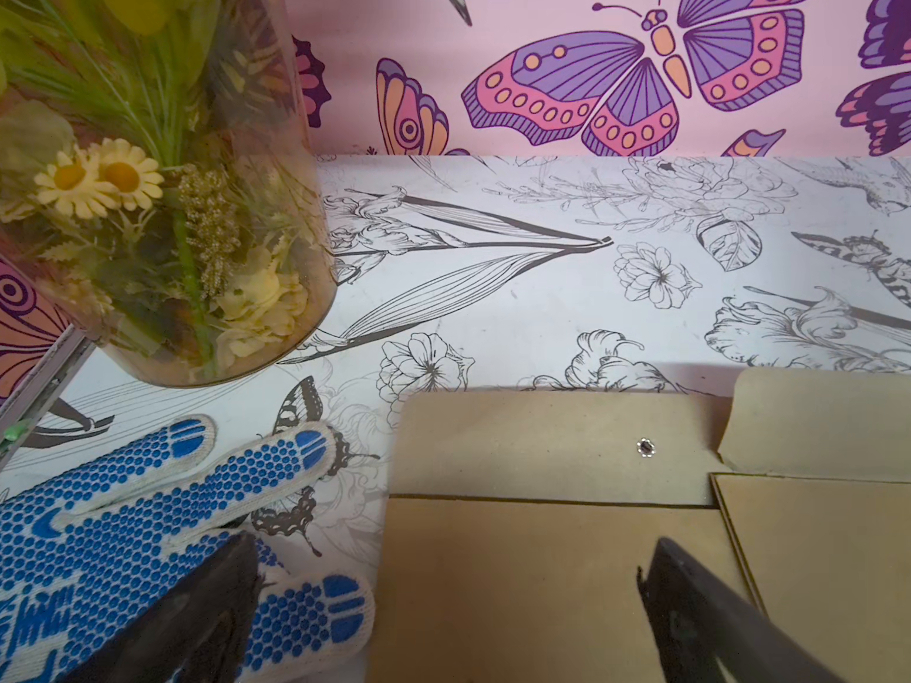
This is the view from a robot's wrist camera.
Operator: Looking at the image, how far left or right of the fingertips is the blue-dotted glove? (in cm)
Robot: left 16.0 cm
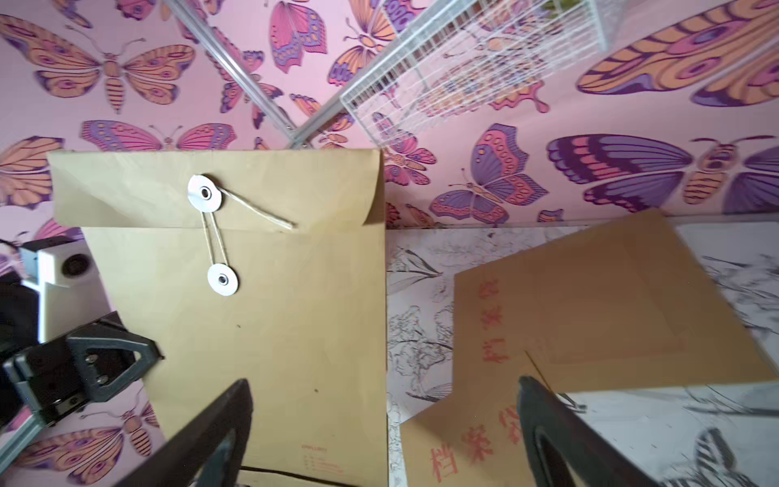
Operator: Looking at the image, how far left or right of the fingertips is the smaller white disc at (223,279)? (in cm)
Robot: left 12.1 cm
